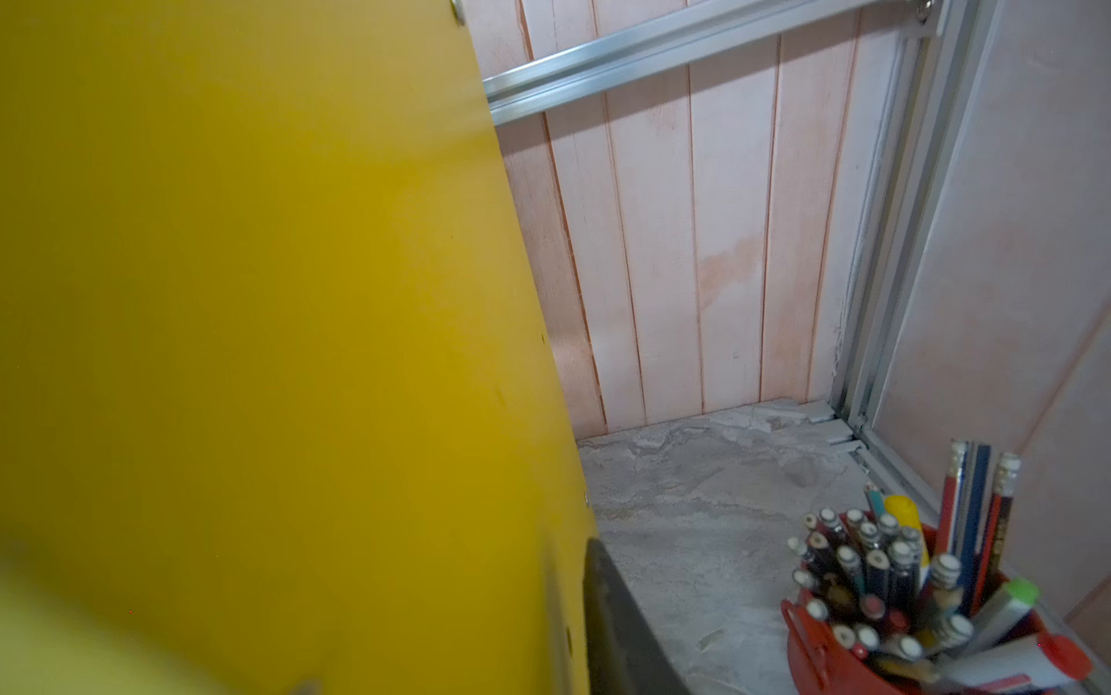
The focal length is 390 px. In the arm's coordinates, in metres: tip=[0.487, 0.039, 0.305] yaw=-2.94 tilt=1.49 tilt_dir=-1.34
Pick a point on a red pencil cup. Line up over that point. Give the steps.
Red pencil cup: pixel (827, 672)
Where the gripper would land: (536, 564)
Error right in the image ~ 0.114 m
Error up in the image ~ 0.045 m (as if seen from straight overhead; perspective puts the point's pixel below the landing spot)
Image right, in the arm's axes = (cos(yaw), sin(yaw)) = (cos(-2.94), sin(-2.94)) = (-0.980, -0.200)
Image up, in the arm's axes = (-sin(yaw), cos(yaw)) = (0.200, -0.980)
Move = error right * image right + error up * image up = 0.114 * (-0.980, -0.200) + 0.045 * (0.200, -0.980) = (-0.103, -0.067) m
Target = tip + move = (0.487, 0.039) + (-0.103, -0.067) = (0.384, -0.028) m
Distance to move = sqrt((-0.103)**2 + (-0.067)**2) = 0.123 m
Lined up already (within 0.02 m)? 0.123 >= 0.02, so no
